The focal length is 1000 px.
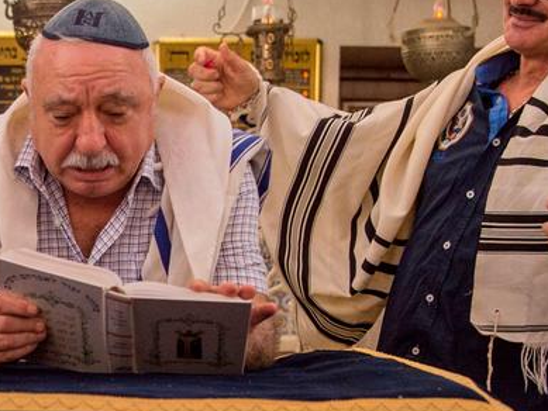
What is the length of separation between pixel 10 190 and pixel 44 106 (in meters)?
0.20

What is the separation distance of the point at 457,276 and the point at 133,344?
3.08 feet

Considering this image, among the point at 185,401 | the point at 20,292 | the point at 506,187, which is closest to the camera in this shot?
the point at 185,401

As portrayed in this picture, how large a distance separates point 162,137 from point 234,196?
0.63 ft

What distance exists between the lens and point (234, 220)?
6.80 feet

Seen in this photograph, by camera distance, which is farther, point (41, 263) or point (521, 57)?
point (521, 57)

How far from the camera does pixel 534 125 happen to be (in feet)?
7.70

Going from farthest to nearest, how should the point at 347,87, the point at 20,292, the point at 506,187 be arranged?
the point at 347,87 → the point at 506,187 → the point at 20,292

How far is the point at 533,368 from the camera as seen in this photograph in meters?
2.28

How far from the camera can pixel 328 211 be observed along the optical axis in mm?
2673

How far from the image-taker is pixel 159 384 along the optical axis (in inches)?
60.4

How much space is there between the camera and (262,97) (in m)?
2.72

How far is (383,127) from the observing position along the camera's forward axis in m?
2.63

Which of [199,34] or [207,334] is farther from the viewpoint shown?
[199,34]

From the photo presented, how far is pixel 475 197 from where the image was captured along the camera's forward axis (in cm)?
238

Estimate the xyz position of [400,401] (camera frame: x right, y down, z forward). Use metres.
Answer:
(0.18, 0.28, 1.42)

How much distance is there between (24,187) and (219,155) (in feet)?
1.33

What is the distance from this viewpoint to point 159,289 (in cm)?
163

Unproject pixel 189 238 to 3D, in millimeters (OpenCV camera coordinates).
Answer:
(-167, 66, 1963)

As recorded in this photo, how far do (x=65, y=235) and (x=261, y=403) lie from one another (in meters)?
0.73

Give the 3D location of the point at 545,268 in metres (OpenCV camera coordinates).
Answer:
(0.61, 0.14, 2.29)

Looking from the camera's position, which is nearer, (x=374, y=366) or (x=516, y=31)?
(x=374, y=366)

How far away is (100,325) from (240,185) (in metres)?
0.57
